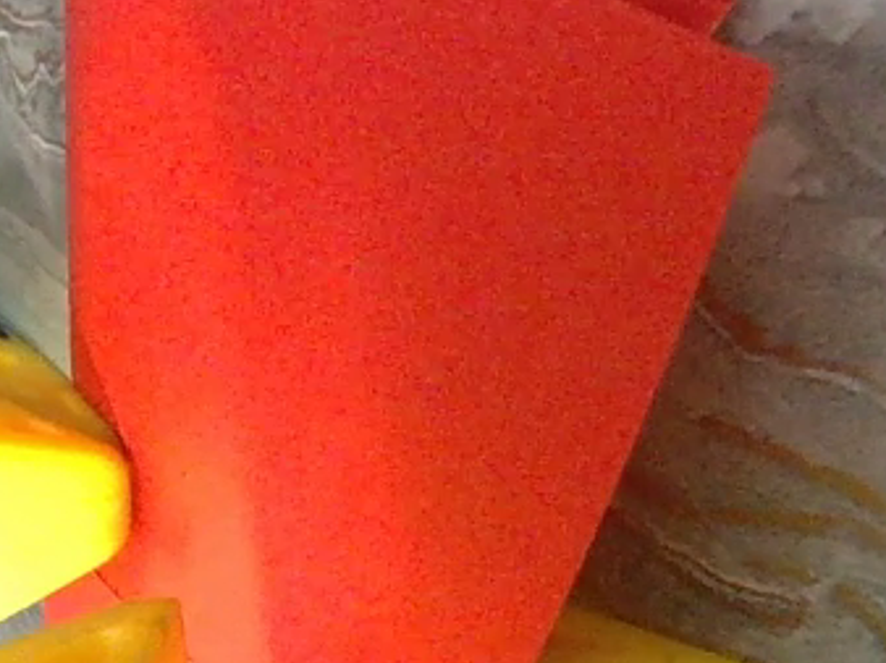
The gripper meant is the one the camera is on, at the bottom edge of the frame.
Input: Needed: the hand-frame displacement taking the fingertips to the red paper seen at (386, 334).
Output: Right by 0.6 cm; up by 2.6 cm; forward by 1.1 cm
